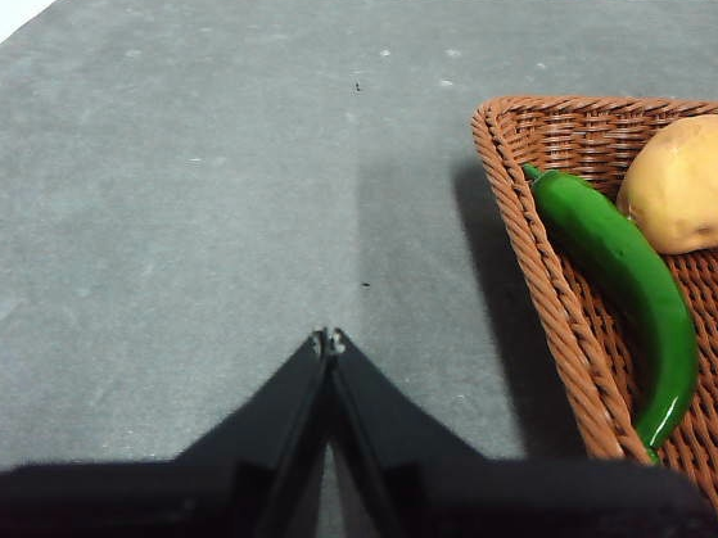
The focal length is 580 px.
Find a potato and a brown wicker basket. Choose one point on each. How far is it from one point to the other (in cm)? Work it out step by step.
Potato: pixel (673, 194), depth ≈ 27.4 cm
Brown wicker basket: pixel (585, 136), depth ≈ 33.9 cm
Gap across the image ≈ 4.0 cm
Depth gap = 33.9 - 27.4 = 6.5 cm
Distance = √(gap across the image² + depth gap²) = √(4.0² + 6.5²) = 7.6 cm
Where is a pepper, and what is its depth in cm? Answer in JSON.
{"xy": [585, 224], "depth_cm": 28.0}
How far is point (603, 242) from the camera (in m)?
0.270
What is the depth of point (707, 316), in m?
0.270
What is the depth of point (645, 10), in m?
0.664
